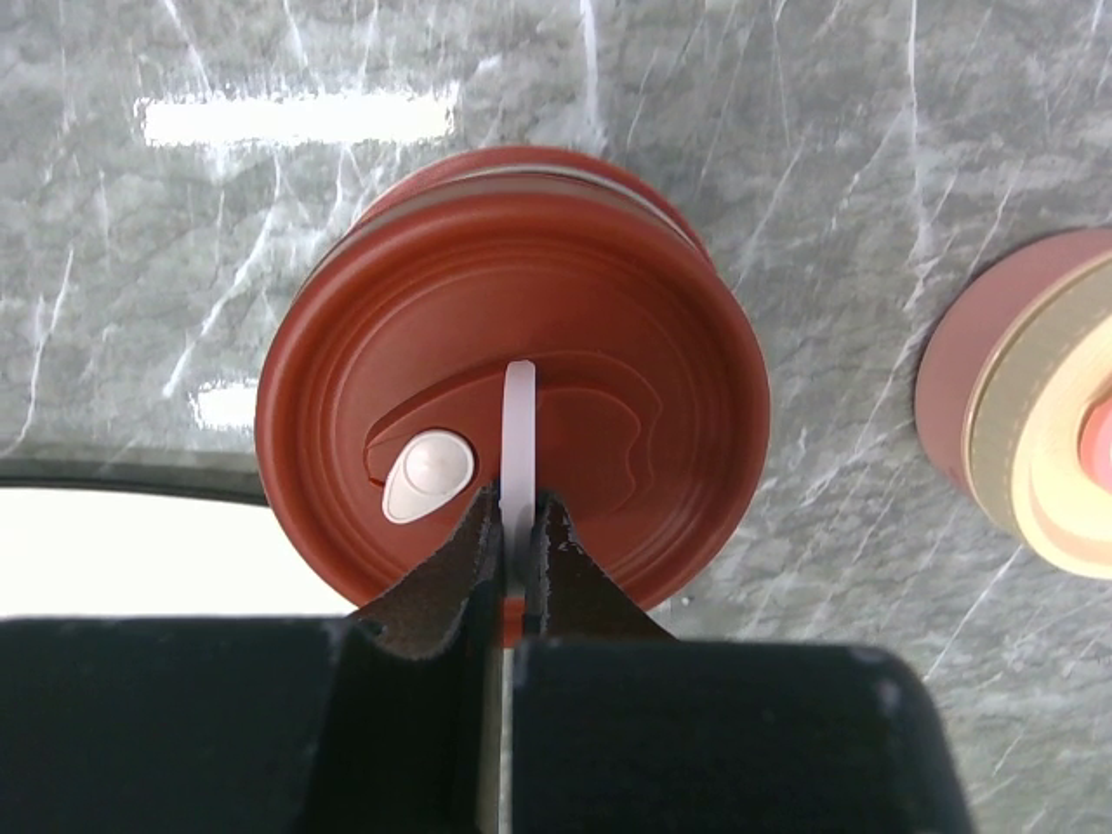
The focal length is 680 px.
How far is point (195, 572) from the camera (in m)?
0.262
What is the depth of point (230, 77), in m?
0.213
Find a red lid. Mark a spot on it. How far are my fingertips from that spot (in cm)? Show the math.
Where the fingertips would meet: at (526, 502), depth ≈ 14.9 cm
Red lid: at (504, 256), depth ≈ 13.0 cm
Ahead = object depth − fingertip depth = 13.0 − 14.9 = -1.9 cm
Right of the fingertips ≈ -0.3 cm
Down from the fingertips ≈ -4.9 cm
Total distance = √(ahead² + right² + down²) = √((-1.9)² + (-0.3)² + (-4.9)²) = 5.3 cm
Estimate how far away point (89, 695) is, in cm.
3.1
